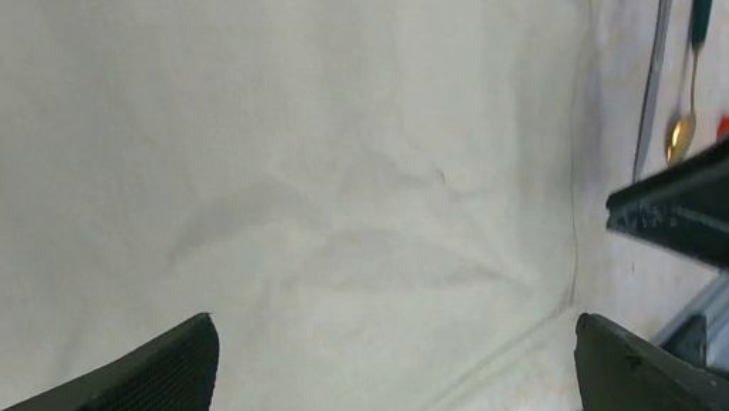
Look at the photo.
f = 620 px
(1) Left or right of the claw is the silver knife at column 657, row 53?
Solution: right
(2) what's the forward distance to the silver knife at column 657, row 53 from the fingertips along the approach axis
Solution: roughly 35.6 centimetres
